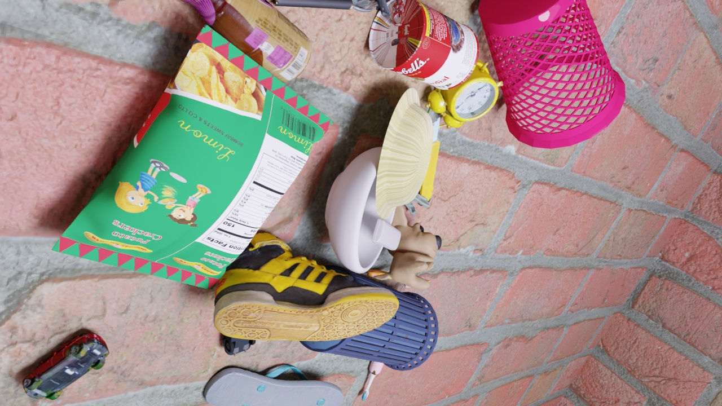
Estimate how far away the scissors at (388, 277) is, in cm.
89.3
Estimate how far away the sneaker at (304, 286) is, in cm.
68.6
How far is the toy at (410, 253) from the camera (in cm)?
83.9
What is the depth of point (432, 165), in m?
0.814
